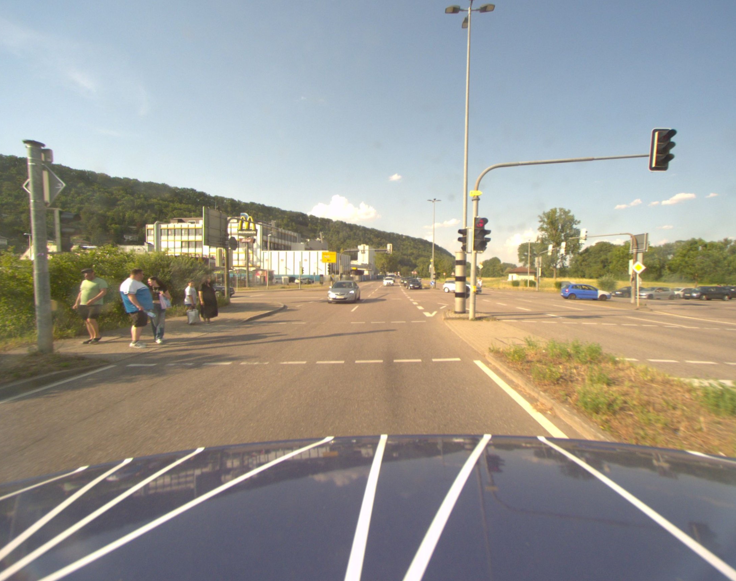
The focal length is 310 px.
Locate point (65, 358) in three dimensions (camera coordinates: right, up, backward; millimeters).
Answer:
(-6284, -1416, -6791)

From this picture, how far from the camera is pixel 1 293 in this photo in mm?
7780

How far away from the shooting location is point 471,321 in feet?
33.5

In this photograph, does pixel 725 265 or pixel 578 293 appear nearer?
pixel 578 293

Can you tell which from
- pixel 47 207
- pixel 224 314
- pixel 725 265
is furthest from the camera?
pixel 725 265

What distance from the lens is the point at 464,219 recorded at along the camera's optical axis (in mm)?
11858

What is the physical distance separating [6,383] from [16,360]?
7.61 feet

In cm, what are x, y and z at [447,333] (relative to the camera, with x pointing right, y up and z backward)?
(236, -125, -889)

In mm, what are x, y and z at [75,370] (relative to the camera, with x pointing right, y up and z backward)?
(-5252, -1427, -5876)

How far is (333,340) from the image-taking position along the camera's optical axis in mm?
8461

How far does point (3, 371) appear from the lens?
5.74 metres

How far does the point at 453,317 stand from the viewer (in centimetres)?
1115

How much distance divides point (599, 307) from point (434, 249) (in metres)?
24.2

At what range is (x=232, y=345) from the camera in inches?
327

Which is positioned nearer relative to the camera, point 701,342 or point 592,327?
point 701,342

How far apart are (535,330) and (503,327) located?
0.99 meters

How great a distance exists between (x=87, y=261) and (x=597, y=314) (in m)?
20.6

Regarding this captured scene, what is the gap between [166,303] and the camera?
8.13 metres

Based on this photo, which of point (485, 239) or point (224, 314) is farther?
point (224, 314)

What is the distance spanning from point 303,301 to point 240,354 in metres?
16.0

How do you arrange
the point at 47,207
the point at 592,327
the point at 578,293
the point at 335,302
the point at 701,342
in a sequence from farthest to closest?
1. the point at 578,293
2. the point at 335,302
3. the point at 592,327
4. the point at 701,342
5. the point at 47,207

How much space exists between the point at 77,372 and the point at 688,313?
2593 centimetres

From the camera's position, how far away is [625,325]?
35.5 ft
